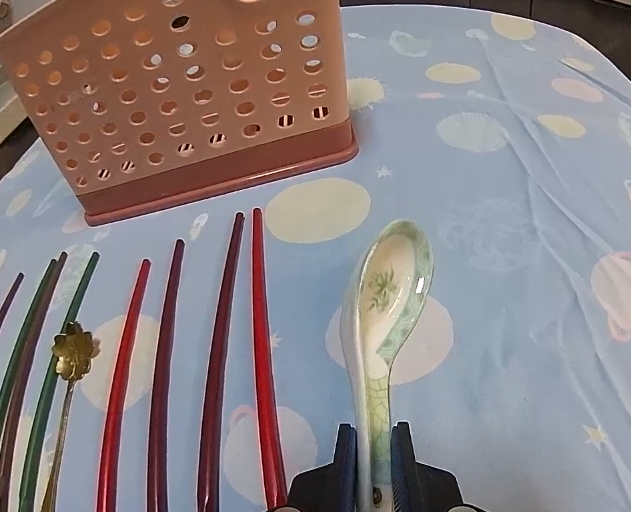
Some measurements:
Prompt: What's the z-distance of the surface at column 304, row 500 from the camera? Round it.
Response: 3 inches

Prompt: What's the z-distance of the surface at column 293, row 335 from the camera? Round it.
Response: 6 inches

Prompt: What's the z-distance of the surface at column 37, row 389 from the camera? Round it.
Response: 7 inches

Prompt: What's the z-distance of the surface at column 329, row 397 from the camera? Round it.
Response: 6 inches

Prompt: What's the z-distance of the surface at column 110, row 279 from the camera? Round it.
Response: 8 inches

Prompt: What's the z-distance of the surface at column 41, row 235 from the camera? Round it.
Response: 10 inches

